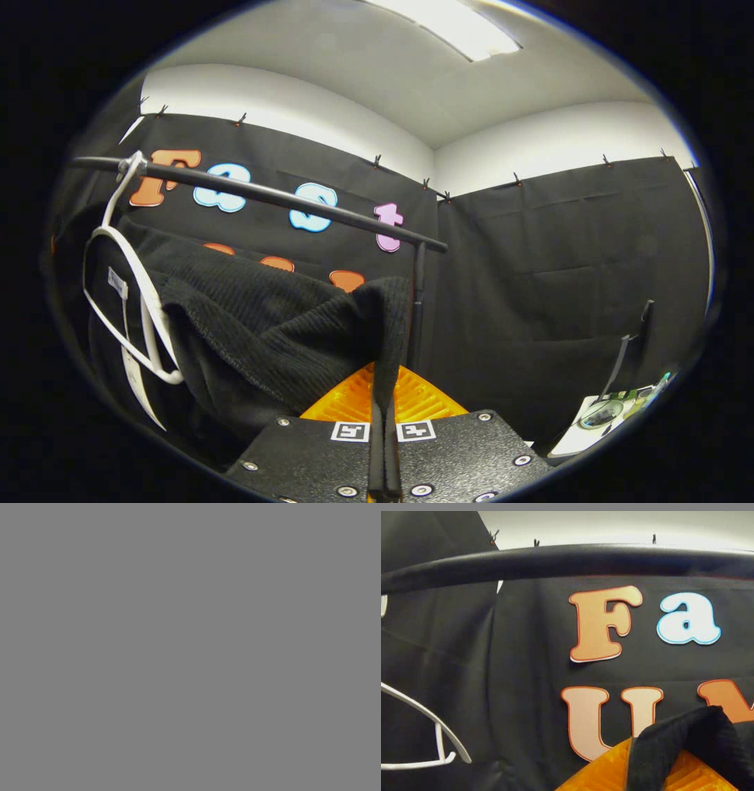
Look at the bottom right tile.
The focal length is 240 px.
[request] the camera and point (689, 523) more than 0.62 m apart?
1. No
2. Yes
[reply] 2
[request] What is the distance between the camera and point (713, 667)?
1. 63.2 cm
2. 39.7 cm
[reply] 1
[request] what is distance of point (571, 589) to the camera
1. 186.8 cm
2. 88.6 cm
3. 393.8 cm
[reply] 2
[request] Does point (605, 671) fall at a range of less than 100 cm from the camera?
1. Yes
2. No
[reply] 1
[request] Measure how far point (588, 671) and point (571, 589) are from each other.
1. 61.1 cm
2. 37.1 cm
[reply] 2
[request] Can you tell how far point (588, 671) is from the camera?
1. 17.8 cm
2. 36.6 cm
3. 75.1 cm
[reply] 3
